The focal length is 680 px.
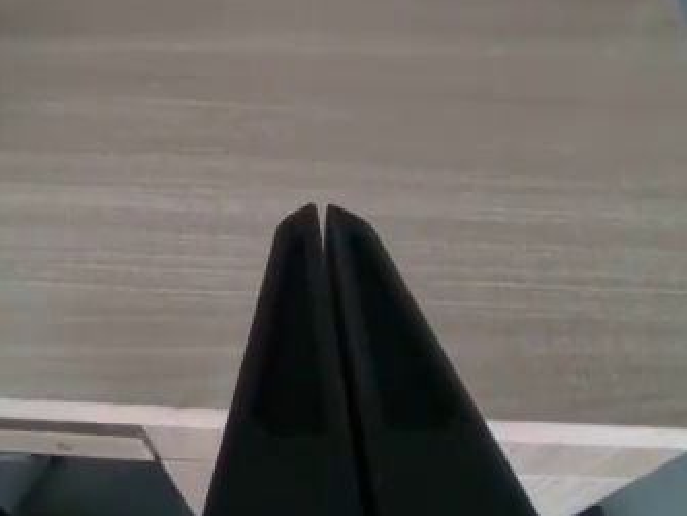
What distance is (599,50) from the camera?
1.641 ft

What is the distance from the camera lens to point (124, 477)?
3.251 feet

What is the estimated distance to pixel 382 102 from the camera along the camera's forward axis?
45.5cm

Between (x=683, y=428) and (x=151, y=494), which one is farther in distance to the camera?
(x=151, y=494)

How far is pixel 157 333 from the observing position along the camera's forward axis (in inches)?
13.75

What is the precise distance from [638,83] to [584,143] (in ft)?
0.243

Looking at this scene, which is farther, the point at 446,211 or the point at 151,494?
the point at 151,494

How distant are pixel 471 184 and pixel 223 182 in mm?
151

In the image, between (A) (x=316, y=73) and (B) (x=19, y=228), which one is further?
(A) (x=316, y=73)

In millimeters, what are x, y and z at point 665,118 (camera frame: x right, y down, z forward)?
(209, -92, 471)

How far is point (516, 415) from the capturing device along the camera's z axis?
34.9cm

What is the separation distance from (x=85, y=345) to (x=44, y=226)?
86 mm

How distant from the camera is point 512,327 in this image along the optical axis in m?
0.375

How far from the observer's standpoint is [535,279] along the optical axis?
392mm

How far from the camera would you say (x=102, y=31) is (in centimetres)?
47.4

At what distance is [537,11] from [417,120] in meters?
0.150

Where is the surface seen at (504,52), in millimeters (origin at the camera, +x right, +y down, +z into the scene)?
(111, -145, 491)

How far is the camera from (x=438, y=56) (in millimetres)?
483

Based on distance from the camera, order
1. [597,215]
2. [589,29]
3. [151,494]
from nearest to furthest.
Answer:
[597,215] < [589,29] < [151,494]

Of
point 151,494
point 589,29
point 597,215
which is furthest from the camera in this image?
point 151,494

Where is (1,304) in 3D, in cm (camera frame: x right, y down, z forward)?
(-18.8, 2.5, 34.9)

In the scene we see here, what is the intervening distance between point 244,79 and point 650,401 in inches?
12.25

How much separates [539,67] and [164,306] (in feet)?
1.012
